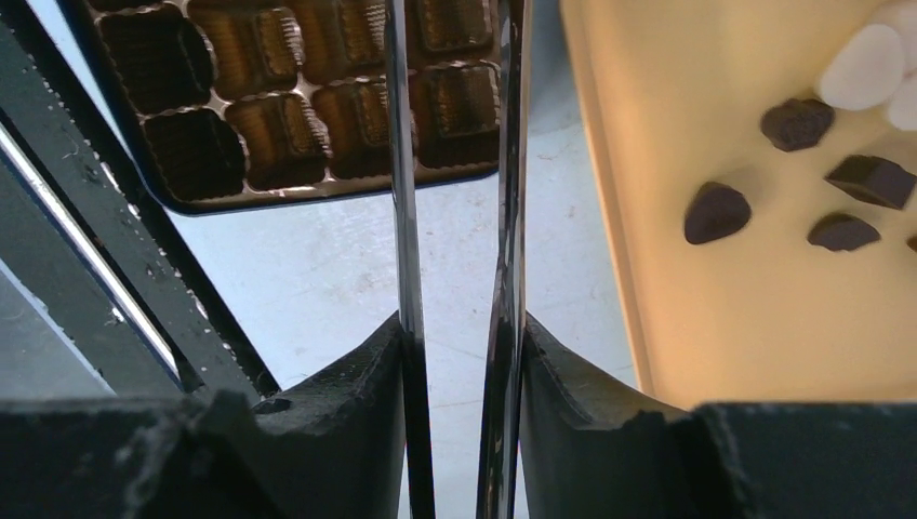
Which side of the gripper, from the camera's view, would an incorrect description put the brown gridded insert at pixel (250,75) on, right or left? right
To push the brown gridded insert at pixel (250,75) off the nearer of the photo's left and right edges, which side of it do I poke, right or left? right
